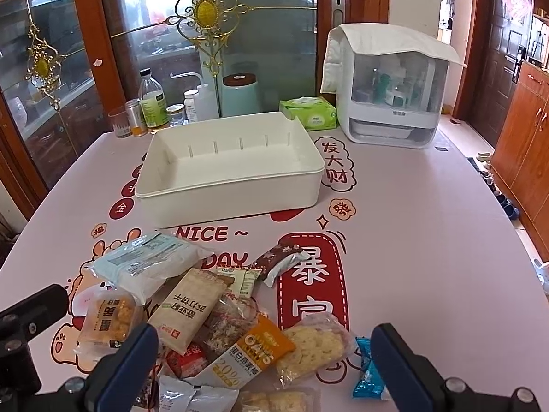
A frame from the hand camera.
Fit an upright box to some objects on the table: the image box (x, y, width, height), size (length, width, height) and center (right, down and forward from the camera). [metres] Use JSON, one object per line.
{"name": "white blue plastic package", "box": [89, 233, 123, 72], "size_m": [0.126, 0.117, 0.073], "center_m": [-0.176, 0.081, 0.367]}
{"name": "brown candy wrapper", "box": [250, 240, 60, 47], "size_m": [0.078, 0.047, 0.021], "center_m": [0.008, 0.078, 0.401]}

